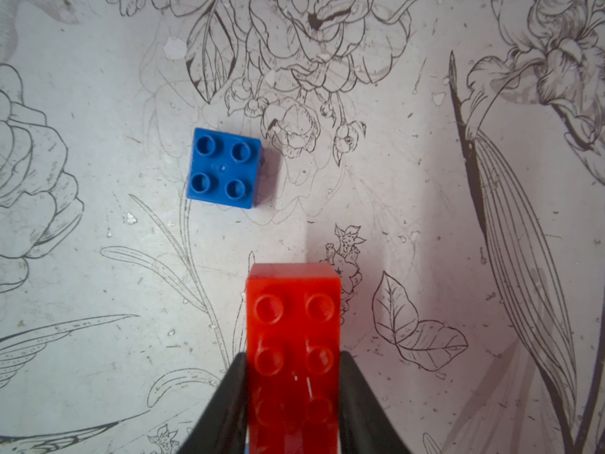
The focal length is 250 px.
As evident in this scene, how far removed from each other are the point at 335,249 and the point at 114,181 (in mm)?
126

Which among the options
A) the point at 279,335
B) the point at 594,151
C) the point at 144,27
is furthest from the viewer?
the point at 594,151

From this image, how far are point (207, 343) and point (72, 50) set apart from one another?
0.533 feet

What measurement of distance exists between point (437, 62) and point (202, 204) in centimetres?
14.6

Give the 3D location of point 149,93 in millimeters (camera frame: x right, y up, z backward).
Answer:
(-81, 66, -131)

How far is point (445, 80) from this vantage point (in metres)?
0.141

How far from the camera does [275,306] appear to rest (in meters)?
0.082

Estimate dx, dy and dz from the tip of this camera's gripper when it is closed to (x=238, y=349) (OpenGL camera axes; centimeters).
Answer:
(-3.4, -1.6, -5.0)

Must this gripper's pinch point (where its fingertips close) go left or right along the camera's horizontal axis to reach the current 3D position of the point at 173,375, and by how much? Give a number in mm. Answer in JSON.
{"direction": "left", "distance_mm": 71}

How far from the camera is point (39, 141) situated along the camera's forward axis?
0.423ft

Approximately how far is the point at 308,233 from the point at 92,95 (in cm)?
13.4

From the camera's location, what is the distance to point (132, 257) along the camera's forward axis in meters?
0.138

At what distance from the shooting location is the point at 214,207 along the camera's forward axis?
139 millimetres

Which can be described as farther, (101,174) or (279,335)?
(101,174)

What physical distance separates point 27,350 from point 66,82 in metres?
0.140

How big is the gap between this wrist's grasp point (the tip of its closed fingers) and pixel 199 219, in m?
0.087

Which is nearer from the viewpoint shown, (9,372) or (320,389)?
(320,389)

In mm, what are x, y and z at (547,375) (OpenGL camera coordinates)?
(147, -83, -161)

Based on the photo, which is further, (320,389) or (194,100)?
(194,100)

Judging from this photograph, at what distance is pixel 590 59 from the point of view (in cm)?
14.5

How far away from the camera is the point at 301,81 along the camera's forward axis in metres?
0.136

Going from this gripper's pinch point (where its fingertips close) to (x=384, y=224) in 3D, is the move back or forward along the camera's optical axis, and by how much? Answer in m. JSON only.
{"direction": "forward", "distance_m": 0.049}

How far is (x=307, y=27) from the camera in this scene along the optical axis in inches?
5.25

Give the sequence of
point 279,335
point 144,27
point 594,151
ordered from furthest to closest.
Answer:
1. point 594,151
2. point 144,27
3. point 279,335

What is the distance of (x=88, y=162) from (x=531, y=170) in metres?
0.245

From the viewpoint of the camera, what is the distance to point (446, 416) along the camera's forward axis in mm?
159

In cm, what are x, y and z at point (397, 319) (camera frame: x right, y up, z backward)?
(5.5, -5.0, -15.1)
